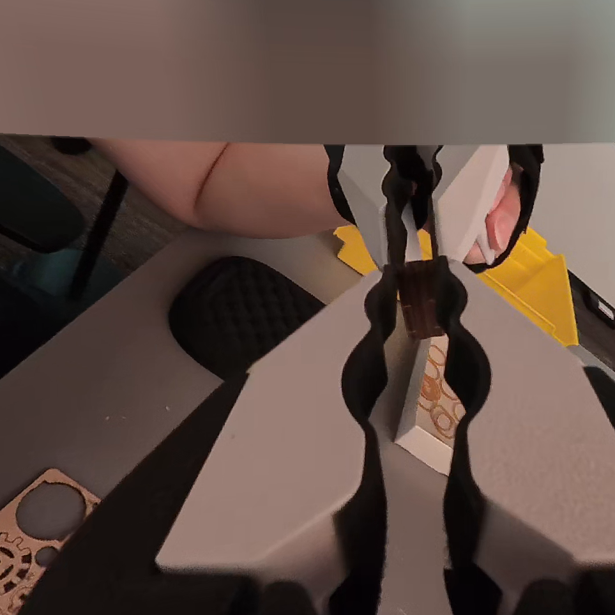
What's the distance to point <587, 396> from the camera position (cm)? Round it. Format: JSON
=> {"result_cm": 8}
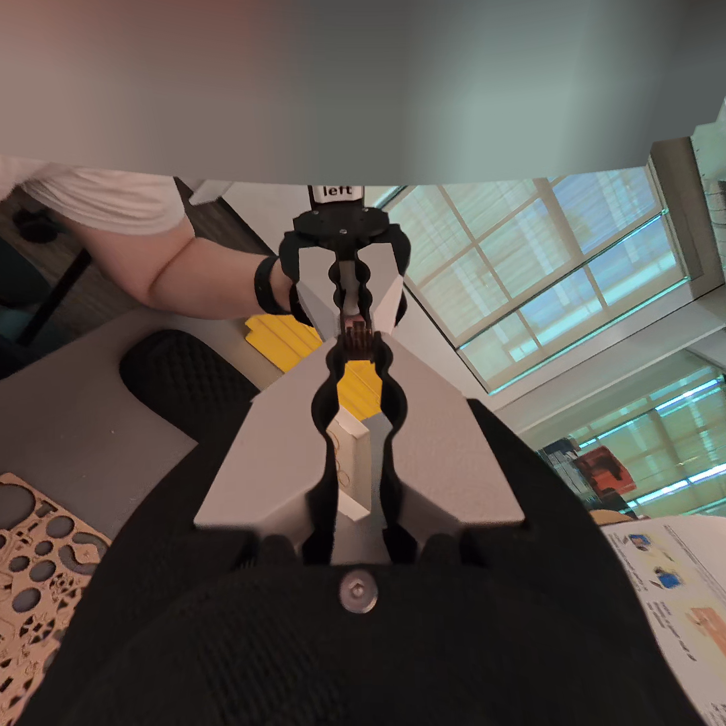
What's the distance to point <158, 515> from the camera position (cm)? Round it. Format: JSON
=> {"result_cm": 7}
